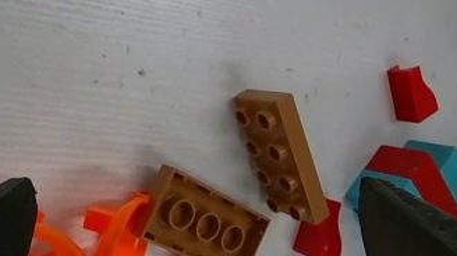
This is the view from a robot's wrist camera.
Input: With the gripper fingers opening to 1 cm, is the red block @ (413, 95) too wide to fit between them? Return a boolean.
Output: true
Input: Can you tell me if the brown lego @ (268, 116) is right or left of the red block @ (413, 95) in this shot?
Output: left
